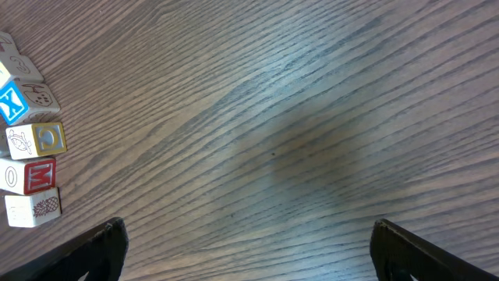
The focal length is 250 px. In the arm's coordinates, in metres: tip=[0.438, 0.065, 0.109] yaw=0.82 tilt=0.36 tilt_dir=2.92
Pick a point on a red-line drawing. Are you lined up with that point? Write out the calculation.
Red-line drawing: at (47, 205)
Where the gripper would land: (274, 165)
Gap right in the picture: about -0.221 m
Gap up in the picture: about -0.049 m
Picture right, in the arm's axes = (cos(yaw), sin(yaw)) = (cos(0.82), sin(0.82)) = (0.682, 0.731)
Picture up, in the arm's axes = (-sin(yaw), cos(yaw)) = (-0.731, 0.682)
Move = gap right * picture right + gap up * picture up = -0.221 * (0.682, 0.731) + (-0.049) * (-0.731, 0.682) = (-0.115, -0.195) m
Goal = tip + move = (0.438, 0.065) + (-0.115, -0.195) = (0.323, -0.130) m
Distance to move = sqrt((-0.115)^2 + (-0.195)^2) = 0.226 m
Lined up (within 0.02 m)? 0.226 >= 0.02, so no
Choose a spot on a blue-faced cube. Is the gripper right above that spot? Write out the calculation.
Blue-faced cube: at (28, 102)
Where the gripper would land: (274, 165)
Gap right in the picture: about -0.214 m
Gap up in the picture: about 0.051 m
Picture right, in the arm's axes = (cos(yaw), sin(yaw)) = (cos(0.82), sin(0.82)) = (0.682, 0.731)
Picture up, in the arm's axes = (-sin(yaw), cos(yaw)) = (-0.731, 0.682)
Move = gap right * picture right + gap up * picture up = -0.214 * (0.682, 0.731) + 0.051 * (-0.731, 0.682) = (-0.183, -0.122) m
Goal = tip + move = (0.438, 0.065) + (-0.183, -0.122) = (0.255, -0.057) m
Distance to move = sqrt((-0.183)^2 + (-0.122)^2) = 0.220 m
Lined up (within 0.02 m)? 0.220 >= 0.02, so no
